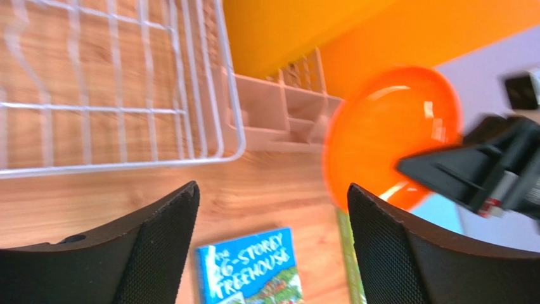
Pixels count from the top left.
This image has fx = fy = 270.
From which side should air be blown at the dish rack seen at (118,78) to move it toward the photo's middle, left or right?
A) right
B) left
B) left
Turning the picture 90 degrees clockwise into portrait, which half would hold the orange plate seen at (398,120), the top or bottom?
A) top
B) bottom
B) bottom
